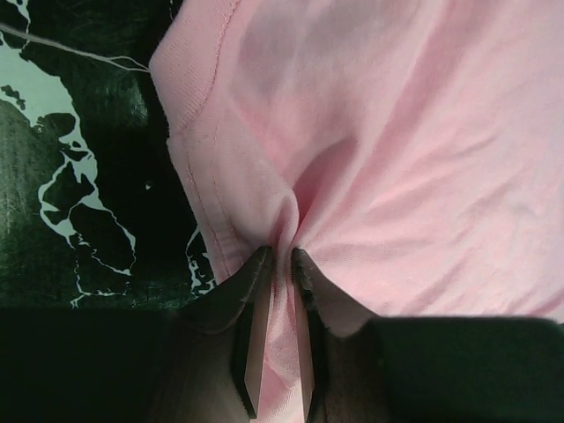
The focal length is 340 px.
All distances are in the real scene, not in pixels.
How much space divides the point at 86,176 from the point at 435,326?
11.0 cm

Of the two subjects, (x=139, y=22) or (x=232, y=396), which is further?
(x=139, y=22)

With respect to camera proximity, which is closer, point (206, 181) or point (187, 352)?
point (187, 352)

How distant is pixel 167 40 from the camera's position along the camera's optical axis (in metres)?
0.105

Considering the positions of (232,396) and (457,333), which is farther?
(232,396)

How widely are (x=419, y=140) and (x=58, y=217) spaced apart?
159 mm

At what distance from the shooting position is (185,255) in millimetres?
134

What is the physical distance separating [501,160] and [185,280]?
0.201m

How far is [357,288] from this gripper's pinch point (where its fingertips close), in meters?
0.061

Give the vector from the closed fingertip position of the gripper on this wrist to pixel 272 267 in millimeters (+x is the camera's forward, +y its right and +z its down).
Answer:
(-2, -3, 3)

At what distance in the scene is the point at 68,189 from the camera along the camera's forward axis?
10.7 centimetres

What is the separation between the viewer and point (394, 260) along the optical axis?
0.633 feet

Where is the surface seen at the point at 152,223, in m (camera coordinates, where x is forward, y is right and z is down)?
(0.123, -0.047, 0.003)

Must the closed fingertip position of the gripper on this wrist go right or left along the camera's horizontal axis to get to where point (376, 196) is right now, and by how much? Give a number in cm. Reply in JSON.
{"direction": "right", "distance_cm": 4.8}

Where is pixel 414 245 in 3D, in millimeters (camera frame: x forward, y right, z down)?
(197, 75, 18)

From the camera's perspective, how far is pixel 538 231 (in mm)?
271

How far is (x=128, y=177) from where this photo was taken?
114 mm

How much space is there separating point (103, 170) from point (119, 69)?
0.032 meters

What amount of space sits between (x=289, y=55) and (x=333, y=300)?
0.091 metres

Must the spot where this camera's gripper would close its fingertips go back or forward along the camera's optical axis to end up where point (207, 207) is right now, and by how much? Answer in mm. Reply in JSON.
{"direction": "back", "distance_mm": 21}

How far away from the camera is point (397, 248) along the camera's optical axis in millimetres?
191

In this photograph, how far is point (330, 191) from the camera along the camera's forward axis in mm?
150

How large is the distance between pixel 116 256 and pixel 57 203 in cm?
2.6

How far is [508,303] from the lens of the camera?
0.954 ft

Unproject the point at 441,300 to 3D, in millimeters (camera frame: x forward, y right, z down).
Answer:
(234, 108, 58)

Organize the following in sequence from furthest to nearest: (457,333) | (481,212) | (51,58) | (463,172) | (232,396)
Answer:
(481,212) > (463,172) > (51,58) > (232,396) > (457,333)

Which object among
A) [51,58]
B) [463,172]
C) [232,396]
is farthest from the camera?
[463,172]
